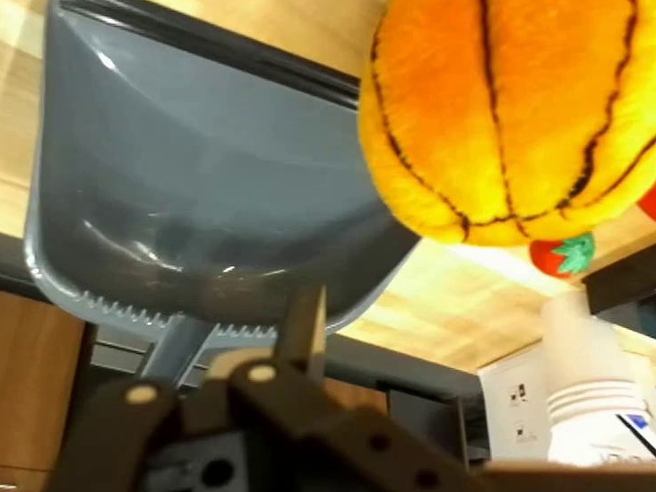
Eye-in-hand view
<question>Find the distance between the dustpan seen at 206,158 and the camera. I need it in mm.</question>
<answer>375 millimetres</answer>
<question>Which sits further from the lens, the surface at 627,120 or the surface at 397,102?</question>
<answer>The surface at 397,102</answer>
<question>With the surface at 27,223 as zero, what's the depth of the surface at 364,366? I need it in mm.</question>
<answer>2805 millimetres</answer>
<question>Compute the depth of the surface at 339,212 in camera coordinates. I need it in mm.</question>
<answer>421 millimetres</answer>
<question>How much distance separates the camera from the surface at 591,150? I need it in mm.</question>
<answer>219 millimetres</answer>
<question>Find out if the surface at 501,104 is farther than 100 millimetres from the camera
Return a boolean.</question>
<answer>True</answer>
